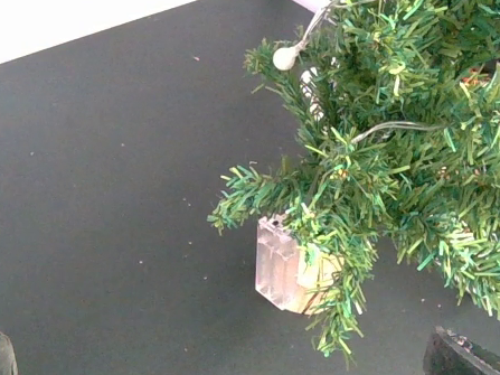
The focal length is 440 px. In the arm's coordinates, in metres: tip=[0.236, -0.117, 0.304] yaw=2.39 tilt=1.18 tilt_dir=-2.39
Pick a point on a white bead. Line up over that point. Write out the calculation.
White bead: pixel (283, 57)
Spot straight below the gripper: below the picture
Error right in the picture ≈ 0.050 m
Error up in the picture ≈ 0.240 m
Picture right, in the arm's axes = (cos(yaw), sin(yaw)) = (cos(2.39), sin(2.39)) = (-0.731, 0.683)
Picture up, in the arm's axes = (-sin(yaw), cos(yaw)) = (-0.683, -0.731)
Move = error right · picture right + error up · picture up = 0.050 · (-0.731, 0.683) + 0.240 · (-0.683, -0.731) = (-0.200, -0.141) m
Goal = tip + move = (0.236, -0.117) + (-0.200, -0.141) = (0.036, -0.258) m
Length of the move = √((-0.200)² + (-0.141)²) = 0.245 m
Lined up before moving (within 0.02 m)? 0.245 ≥ 0.02, so no
